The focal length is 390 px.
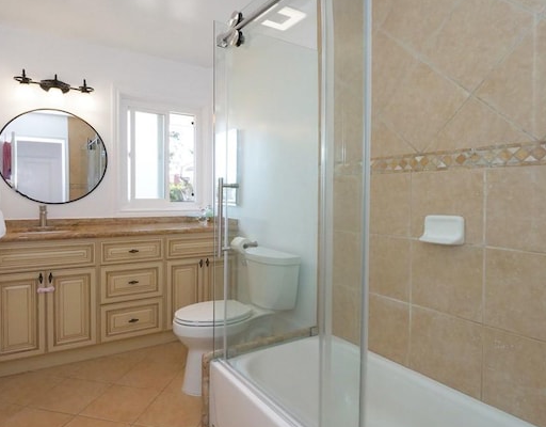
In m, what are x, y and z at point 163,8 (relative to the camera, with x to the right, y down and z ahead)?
(-0.67, -1.25, 2.44)

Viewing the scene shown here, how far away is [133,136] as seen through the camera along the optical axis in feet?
10.8

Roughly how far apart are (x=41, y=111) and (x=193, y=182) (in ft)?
4.09

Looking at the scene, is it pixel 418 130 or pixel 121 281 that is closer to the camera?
pixel 418 130

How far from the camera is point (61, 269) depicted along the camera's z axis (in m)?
2.46

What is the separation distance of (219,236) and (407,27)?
4.22 feet

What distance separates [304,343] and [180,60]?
2621mm

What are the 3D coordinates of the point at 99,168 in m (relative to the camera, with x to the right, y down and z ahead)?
(-1.34, -0.35, 3.07)

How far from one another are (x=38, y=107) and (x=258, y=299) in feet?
7.19

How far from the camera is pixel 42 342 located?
2.40 metres

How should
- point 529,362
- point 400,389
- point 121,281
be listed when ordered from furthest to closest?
1. point 121,281
2. point 400,389
3. point 529,362

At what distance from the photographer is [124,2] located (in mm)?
2393

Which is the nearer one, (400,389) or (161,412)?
(400,389)

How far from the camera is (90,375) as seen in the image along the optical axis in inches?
93.8

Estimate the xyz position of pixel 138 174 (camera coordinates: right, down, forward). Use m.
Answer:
(-1.13, -0.32, 3.30)

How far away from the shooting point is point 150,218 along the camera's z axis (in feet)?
10.7

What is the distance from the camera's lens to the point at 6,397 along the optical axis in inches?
83.1

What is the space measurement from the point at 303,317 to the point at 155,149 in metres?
2.17

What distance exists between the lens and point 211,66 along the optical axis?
3.46m

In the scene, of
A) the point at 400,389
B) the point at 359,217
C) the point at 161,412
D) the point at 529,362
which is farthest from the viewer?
the point at 161,412

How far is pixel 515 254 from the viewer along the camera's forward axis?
4.27 feet

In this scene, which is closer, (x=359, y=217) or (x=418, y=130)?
(x=359, y=217)

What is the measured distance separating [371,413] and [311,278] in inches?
24.8
